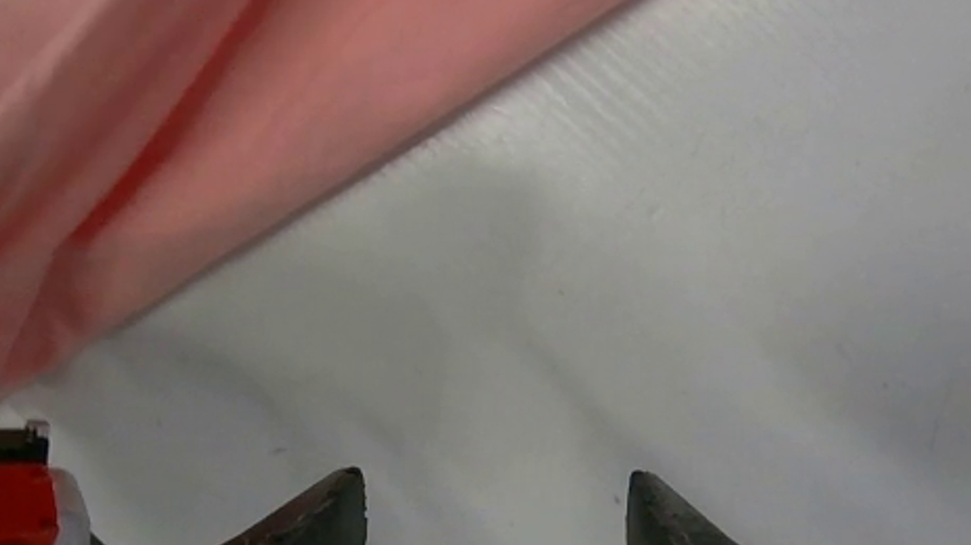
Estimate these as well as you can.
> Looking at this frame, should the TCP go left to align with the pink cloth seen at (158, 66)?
yes
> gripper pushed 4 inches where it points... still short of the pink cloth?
yes
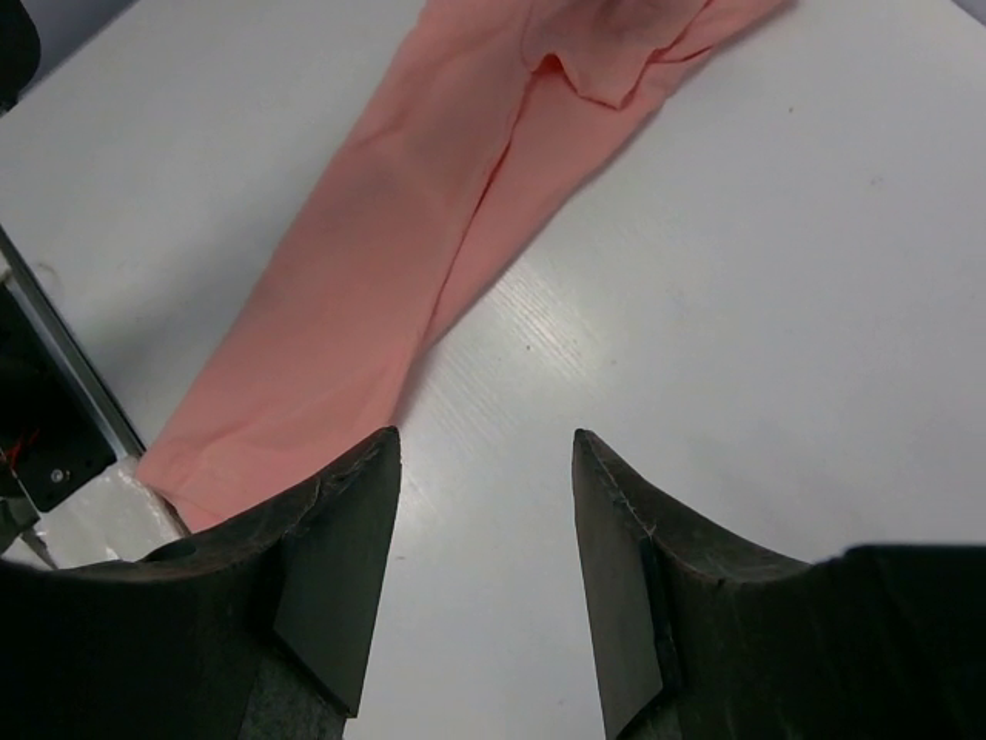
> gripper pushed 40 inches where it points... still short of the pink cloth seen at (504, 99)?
no
